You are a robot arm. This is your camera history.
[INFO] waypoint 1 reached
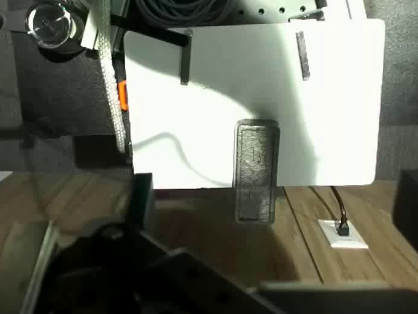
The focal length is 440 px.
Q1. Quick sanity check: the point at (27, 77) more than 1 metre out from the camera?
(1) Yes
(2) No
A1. 2

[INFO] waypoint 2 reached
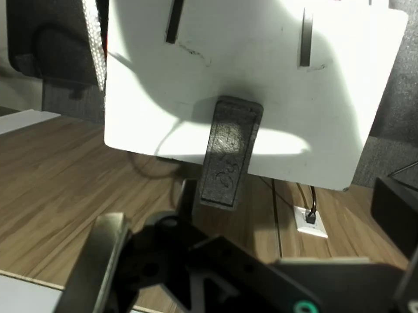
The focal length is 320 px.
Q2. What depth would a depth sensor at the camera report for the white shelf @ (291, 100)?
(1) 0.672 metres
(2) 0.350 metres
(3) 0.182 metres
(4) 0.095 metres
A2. 2

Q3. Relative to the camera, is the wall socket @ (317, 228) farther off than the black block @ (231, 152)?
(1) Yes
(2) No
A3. 1

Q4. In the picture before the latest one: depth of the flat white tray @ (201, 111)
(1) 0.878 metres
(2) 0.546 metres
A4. 2

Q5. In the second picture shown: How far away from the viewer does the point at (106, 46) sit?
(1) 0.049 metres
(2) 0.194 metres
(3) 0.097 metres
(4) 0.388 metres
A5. 4

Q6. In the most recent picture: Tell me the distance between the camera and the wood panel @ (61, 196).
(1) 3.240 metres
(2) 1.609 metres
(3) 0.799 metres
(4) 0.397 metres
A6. 3

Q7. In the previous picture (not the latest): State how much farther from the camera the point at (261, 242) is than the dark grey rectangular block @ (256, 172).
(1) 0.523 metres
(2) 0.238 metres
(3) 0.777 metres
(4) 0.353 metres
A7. 1

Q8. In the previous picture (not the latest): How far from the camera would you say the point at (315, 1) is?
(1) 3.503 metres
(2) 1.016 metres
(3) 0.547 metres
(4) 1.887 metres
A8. 3

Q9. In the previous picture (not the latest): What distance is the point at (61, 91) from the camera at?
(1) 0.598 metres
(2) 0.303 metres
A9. 1

